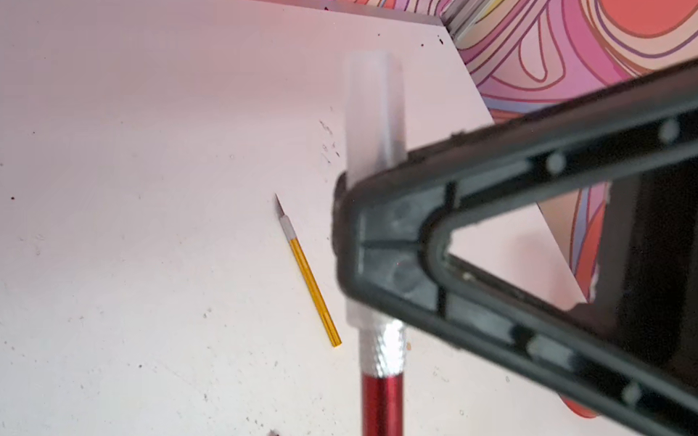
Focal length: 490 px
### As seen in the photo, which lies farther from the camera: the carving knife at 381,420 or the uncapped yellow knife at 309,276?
The uncapped yellow knife is further away.

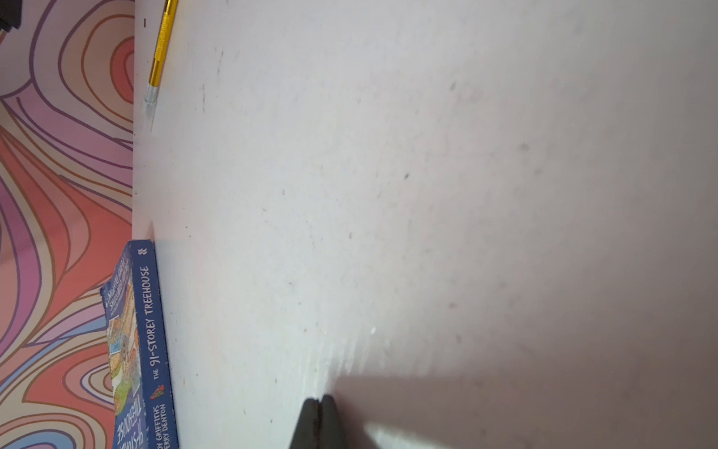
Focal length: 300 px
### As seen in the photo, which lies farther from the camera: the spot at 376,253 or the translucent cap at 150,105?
The translucent cap at 150,105 is further away.

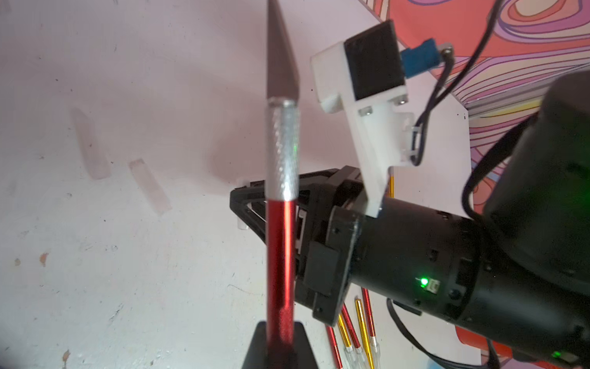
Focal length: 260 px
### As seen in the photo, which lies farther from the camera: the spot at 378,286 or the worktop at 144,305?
The worktop at 144,305 is further away.

